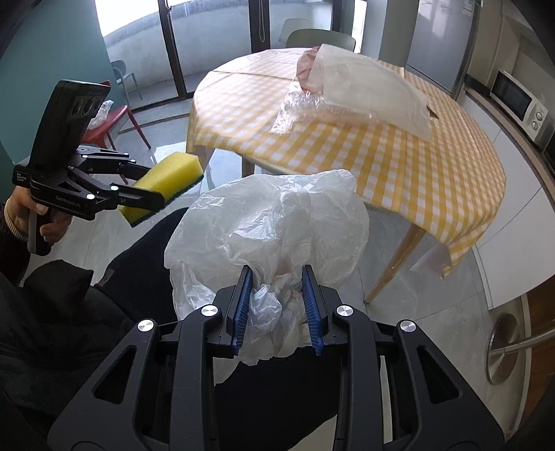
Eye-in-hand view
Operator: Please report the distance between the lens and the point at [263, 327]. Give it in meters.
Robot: Approximately 0.100 meters.
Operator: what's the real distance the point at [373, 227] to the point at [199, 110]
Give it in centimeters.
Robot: 98.4 centimeters or so.
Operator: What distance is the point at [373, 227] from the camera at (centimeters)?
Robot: Looks like 103.2 centimeters.
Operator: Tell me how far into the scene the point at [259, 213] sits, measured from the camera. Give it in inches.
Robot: Roughly 5.1 inches from the viewpoint.
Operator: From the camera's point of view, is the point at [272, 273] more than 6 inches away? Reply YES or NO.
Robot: NO
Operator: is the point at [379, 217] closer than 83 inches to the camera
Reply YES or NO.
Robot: YES
